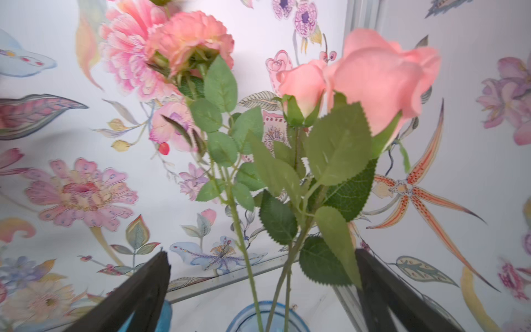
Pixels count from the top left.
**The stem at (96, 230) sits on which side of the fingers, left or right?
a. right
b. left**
b

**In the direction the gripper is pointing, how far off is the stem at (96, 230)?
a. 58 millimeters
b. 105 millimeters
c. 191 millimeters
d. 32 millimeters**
c

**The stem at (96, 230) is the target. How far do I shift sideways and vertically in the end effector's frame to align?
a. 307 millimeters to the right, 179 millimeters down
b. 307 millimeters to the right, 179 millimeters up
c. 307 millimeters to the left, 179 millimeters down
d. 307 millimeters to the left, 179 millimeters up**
c

